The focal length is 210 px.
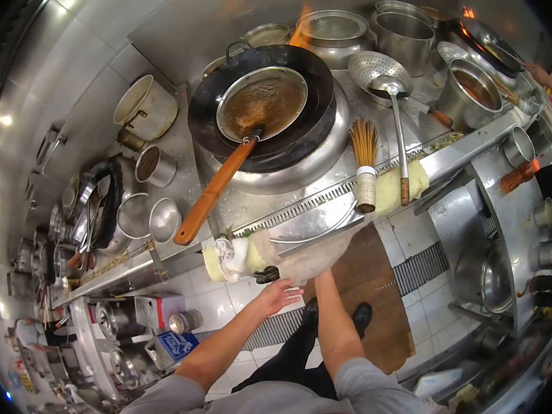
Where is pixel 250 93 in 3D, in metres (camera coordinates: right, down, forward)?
(-0.084, -0.368, 0.617)

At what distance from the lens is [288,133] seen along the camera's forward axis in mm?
534

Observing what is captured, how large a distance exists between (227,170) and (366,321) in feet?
3.937

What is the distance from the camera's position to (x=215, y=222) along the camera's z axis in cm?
72.0

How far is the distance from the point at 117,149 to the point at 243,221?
1.153m

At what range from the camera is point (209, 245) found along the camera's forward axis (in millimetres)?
648

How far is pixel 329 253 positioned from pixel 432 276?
1095mm

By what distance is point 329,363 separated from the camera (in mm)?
362

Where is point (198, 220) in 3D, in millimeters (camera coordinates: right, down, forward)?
(-135, 24, 355)

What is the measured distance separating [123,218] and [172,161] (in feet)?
1.188

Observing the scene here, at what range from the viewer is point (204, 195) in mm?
399

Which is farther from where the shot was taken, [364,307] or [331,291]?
[364,307]

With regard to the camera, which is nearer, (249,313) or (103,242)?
(249,313)

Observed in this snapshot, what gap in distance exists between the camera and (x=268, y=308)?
507mm

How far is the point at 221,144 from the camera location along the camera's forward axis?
58.9 cm

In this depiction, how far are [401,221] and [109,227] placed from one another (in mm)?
1708

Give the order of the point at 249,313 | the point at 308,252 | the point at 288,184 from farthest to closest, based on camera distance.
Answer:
the point at 288,184 → the point at 308,252 → the point at 249,313

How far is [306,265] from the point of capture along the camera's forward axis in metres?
0.593

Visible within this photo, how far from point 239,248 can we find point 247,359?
1287 millimetres

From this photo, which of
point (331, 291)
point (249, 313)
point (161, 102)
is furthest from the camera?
point (161, 102)

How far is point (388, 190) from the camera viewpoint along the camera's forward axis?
0.521 metres

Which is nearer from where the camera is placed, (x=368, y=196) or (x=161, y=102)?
(x=368, y=196)

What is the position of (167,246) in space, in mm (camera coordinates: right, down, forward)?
(-402, 145, 701)
